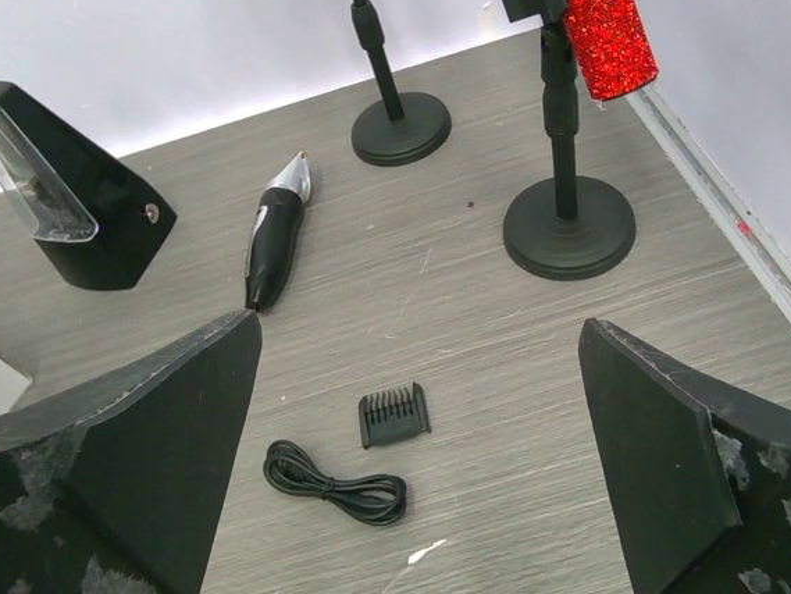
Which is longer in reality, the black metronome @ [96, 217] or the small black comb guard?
the black metronome
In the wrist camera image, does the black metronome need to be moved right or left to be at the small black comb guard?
right
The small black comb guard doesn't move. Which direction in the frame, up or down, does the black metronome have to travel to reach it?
down
